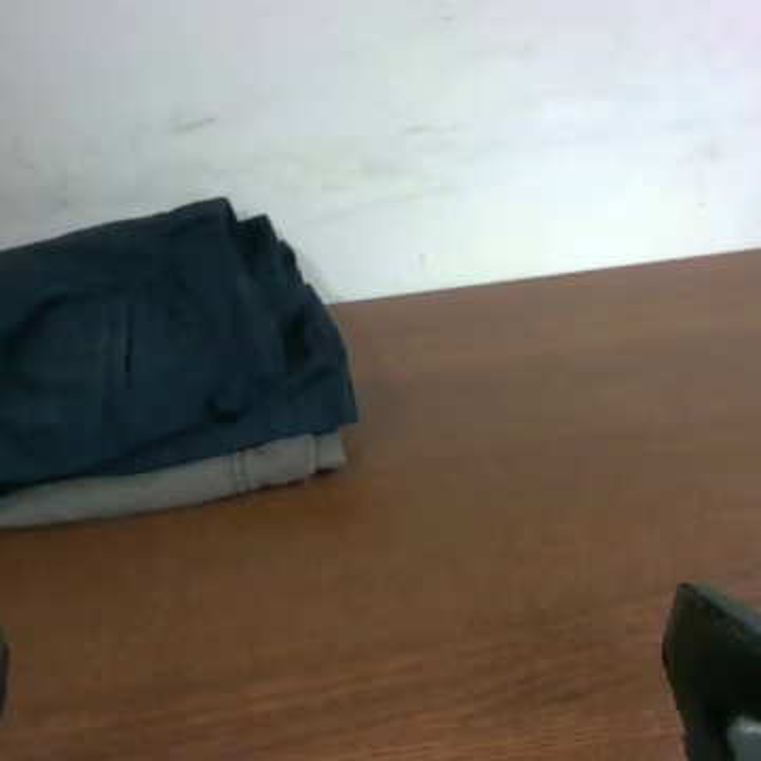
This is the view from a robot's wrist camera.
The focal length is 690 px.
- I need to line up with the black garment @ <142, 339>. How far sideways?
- 5.0 inches to the left
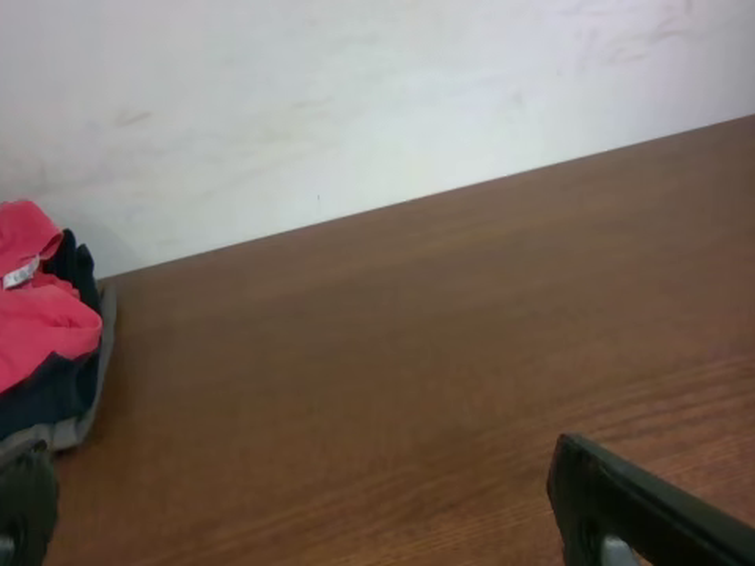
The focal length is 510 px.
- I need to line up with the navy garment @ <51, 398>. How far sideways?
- 6.9 inches to the left
